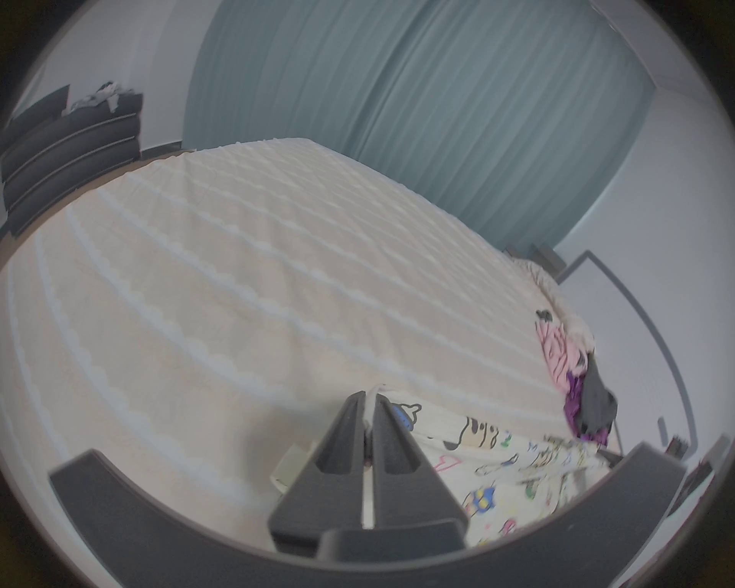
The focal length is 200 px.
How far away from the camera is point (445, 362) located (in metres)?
0.255

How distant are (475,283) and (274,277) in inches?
19.49

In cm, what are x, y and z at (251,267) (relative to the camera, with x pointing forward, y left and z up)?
(21.5, 13.6, 3.1)

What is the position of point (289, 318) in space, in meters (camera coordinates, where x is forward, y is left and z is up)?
(0.196, 0.079, -0.025)

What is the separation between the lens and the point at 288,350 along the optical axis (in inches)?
6.85

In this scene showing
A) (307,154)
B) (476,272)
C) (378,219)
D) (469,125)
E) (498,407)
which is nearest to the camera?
(498,407)

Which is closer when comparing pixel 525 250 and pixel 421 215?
pixel 421 215

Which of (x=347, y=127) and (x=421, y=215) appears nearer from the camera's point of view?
(x=421, y=215)

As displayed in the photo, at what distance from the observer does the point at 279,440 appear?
0.399 feet

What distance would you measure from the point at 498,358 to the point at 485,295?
8.25 inches

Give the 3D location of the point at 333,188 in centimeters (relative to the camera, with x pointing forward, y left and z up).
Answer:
(49.5, 8.8, 28.6)

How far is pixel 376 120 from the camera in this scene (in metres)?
0.969

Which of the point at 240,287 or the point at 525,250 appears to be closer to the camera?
the point at 240,287

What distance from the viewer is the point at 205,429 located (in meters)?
0.101

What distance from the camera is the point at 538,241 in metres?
1.341

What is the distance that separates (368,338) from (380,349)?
1.9 centimetres

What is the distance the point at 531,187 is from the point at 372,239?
1.471 meters

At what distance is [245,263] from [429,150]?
4.306ft

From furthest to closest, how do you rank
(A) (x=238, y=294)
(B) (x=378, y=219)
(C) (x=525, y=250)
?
(C) (x=525, y=250)
(B) (x=378, y=219)
(A) (x=238, y=294)

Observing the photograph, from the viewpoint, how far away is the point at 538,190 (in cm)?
103.4

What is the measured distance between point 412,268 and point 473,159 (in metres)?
1.196

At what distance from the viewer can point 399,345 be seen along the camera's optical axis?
0.239 metres

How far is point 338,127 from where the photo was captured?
1008 mm
